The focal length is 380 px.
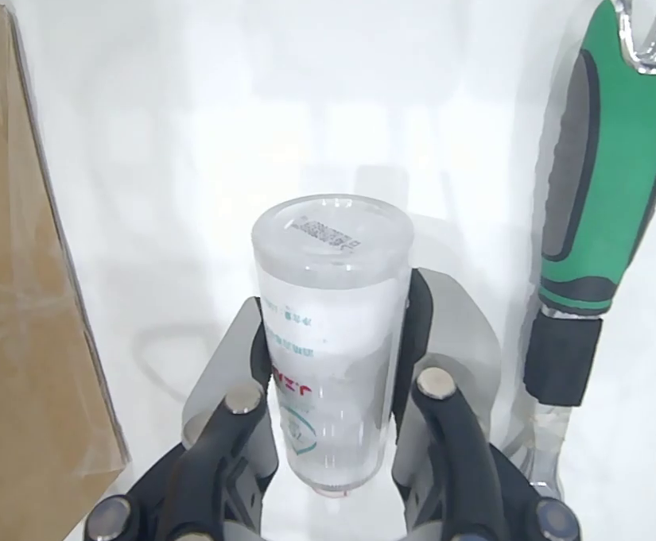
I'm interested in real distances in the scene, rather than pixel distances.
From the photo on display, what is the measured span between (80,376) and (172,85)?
152mm

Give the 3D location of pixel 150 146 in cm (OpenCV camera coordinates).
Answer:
(-6.9, -4.7, 15.3)

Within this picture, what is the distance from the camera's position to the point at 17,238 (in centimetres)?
16.3

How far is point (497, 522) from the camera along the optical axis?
61 millimetres

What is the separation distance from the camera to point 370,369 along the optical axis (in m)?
0.10

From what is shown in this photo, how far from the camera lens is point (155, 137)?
0.15m

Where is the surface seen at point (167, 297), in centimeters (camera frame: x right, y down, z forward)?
(-7.4, 1.4, 18.1)

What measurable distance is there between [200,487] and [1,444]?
0.15m

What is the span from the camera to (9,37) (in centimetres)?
14.7

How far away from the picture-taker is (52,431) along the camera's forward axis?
0.18 meters

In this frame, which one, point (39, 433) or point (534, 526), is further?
point (39, 433)

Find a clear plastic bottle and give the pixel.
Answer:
(331, 244)

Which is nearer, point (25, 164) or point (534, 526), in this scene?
point (534, 526)

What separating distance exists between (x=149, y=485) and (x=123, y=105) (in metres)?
0.13

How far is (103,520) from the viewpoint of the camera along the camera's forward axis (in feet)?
0.23

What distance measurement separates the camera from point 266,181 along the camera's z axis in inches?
5.79

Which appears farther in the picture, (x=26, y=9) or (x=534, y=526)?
(x=26, y=9)

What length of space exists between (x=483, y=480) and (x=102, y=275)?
0.18 m
